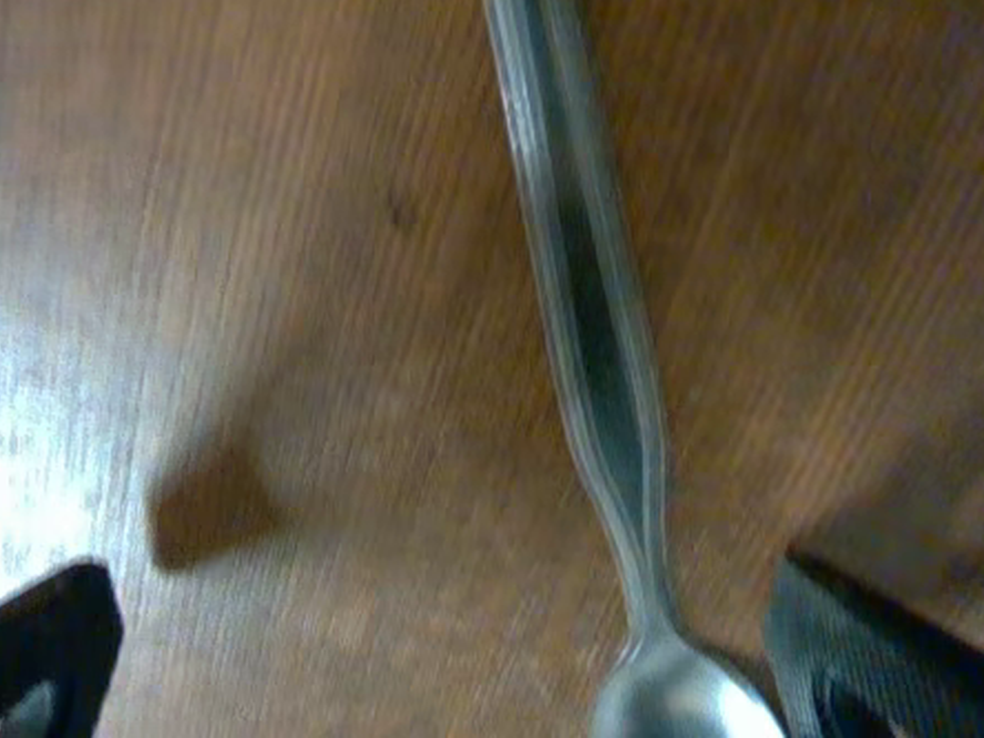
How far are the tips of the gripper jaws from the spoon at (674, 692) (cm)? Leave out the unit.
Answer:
3.9
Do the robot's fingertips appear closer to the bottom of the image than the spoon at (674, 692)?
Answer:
no
